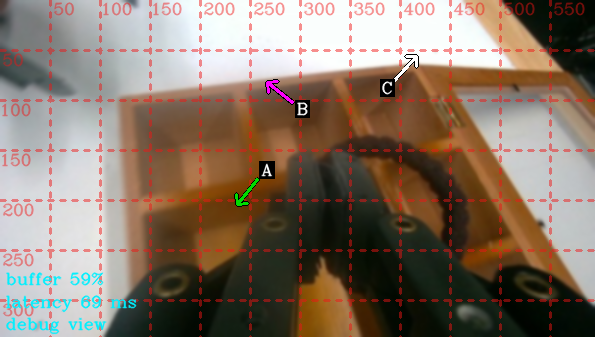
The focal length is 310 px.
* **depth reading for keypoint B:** 18.1 cm
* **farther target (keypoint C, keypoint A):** keypoint C
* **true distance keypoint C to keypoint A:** 23.7 cm
